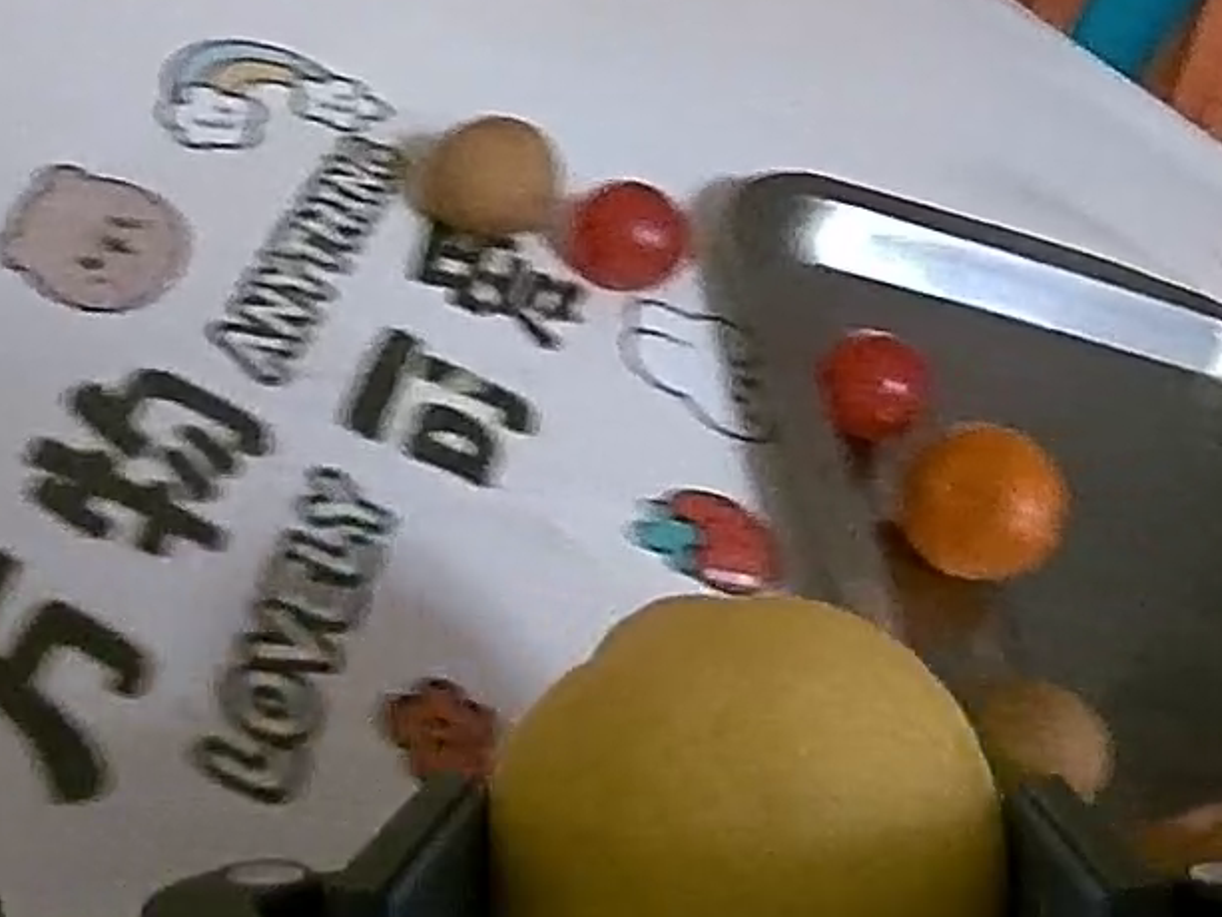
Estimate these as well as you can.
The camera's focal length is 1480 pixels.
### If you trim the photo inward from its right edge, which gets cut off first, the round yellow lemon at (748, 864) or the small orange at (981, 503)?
The small orange

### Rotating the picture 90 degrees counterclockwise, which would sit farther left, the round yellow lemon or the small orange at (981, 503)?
The small orange

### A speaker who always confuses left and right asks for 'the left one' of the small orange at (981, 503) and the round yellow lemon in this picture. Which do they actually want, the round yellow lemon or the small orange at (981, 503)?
The small orange

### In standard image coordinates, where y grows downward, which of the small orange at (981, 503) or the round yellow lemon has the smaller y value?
The small orange

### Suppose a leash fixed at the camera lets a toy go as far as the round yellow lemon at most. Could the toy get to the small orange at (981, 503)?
No

